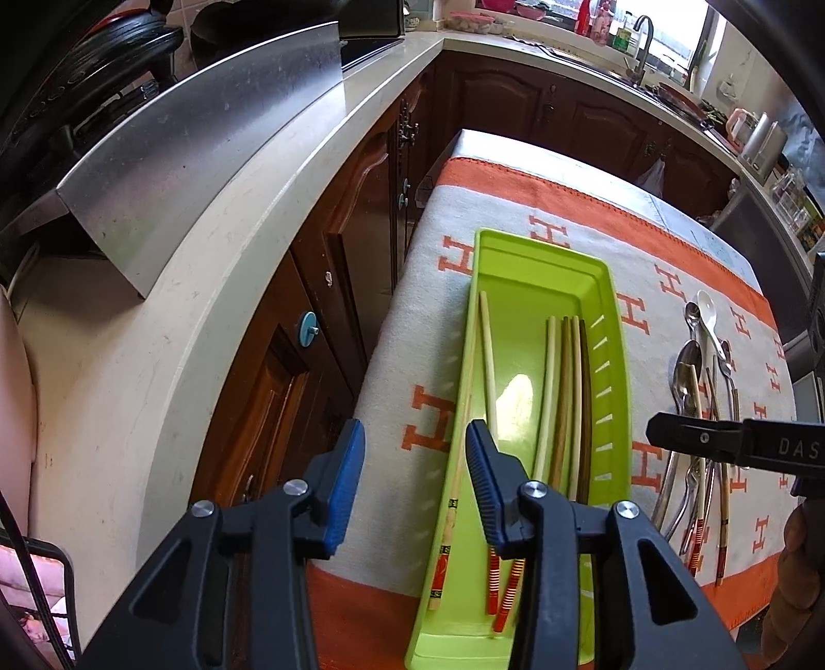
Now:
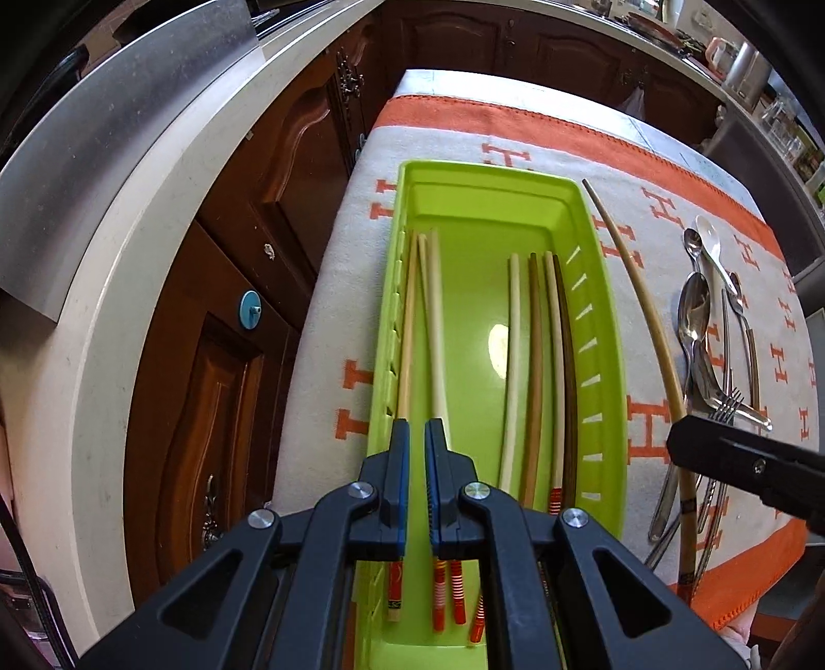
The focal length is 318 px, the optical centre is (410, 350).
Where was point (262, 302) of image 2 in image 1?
[317, 324]
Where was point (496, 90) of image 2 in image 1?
[541, 163]
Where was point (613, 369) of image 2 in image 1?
[623, 412]
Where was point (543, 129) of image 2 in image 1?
[579, 206]
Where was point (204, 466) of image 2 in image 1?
[248, 465]
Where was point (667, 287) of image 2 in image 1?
[667, 351]
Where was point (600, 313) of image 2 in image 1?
[616, 369]
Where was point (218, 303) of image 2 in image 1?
[287, 318]
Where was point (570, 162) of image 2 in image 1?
[599, 239]
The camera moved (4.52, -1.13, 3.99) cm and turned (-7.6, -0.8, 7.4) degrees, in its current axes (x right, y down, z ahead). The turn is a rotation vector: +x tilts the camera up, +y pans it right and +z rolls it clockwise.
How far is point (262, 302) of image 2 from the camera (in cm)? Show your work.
In image 1: (317, 324)
Lens distortion: too large to triangulate
Depth by eye ≈ 29.1 cm
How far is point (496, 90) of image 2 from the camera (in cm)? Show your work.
In image 1: (541, 163)
Lens distortion: too large to triangulate
Depth by eye ≈ 29.3 cm
